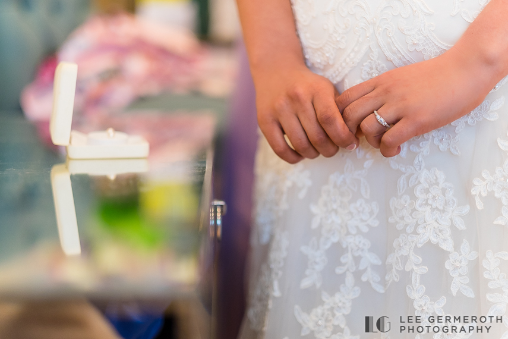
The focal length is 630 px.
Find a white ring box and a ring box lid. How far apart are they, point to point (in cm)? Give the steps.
White ring box: at (92, 139), depth ~ 47.9 cm
Ring box lid: at (63, 103), depth ~ 47.5 cm
Difference across the image ~ 3.4 cm
Depth difference = 47.9 - 47.5 = 0.4 cm
Distance = sqrt(difference across the image**2 + depth difference**2) = sqrt(3.4**2 + 0.4**2) = 3.4 cm
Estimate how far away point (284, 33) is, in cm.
47.4
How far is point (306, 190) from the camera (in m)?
0.475
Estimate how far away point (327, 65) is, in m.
0.457
